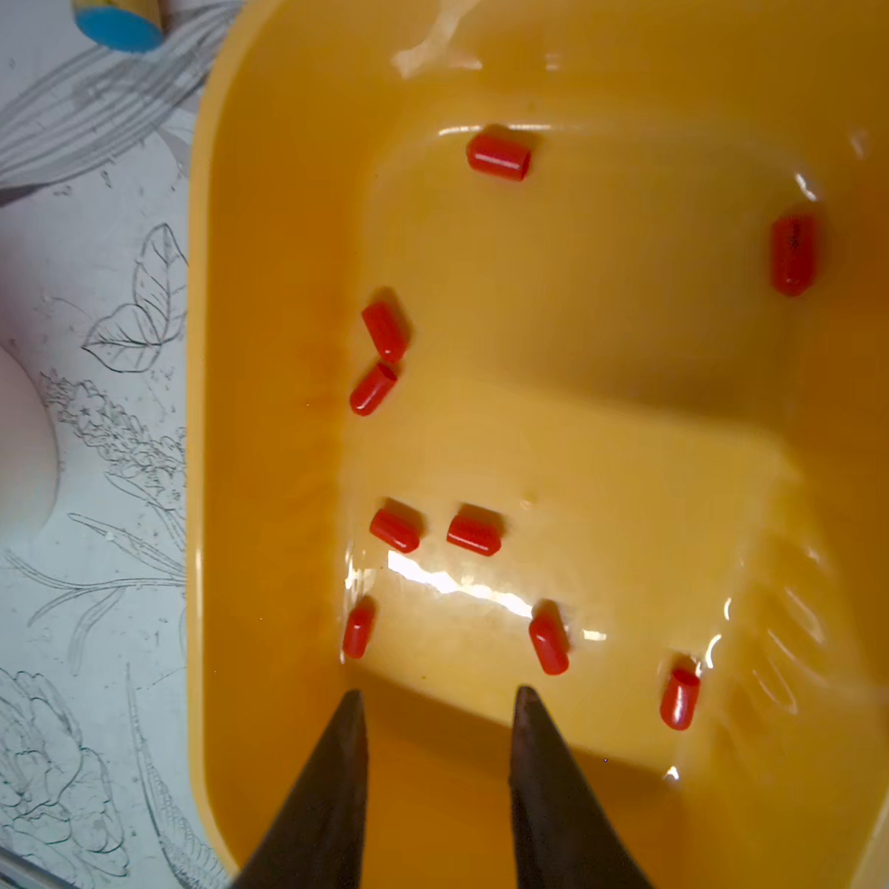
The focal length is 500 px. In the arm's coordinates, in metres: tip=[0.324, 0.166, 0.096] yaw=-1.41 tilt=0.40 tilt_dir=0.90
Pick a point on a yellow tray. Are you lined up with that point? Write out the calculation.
Yellow tray: at (762, 473)
Going straight down, the gripper lands at: (504, 549)
Offset right in the picture ≈ 0.076 m
Offset up in the picture ≈ 0.030 m
Picture right, in the arm's axes = (cos(yaw), sin(yaw)) = (cos(-1.41), sin(-1.41)) = (0.160, -0.987)
Picture up, in the arm's axes = (-sin(yaw), cos(yaw)) = (0.987, 0.160)
Move = offset right × picture right + offset up × picture up = 0.076 × (0.160, -0.987) + 0.030 × (0.987, 0.160) = (0.042, -0.070) m
Target = tip + move = (0.324, 0.166) + (0.042, -0.070) = (0.366, 0.096) m
Distance to move = √(0.042² + (-0.070)²) = 0.082 m
Lined up (within 0.02 m)? 0.082 ≥ 0.02, so no
